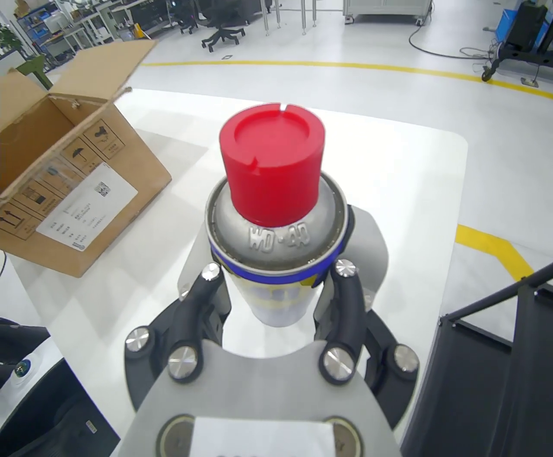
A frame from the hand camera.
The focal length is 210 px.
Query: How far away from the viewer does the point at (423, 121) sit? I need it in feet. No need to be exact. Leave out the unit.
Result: 4
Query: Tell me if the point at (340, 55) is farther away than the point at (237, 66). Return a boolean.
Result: False
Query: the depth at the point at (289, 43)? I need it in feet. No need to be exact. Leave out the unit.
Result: 8
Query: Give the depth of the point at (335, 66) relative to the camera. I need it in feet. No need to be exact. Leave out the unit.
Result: 6
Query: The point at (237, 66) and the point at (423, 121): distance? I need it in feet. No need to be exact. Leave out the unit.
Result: 7
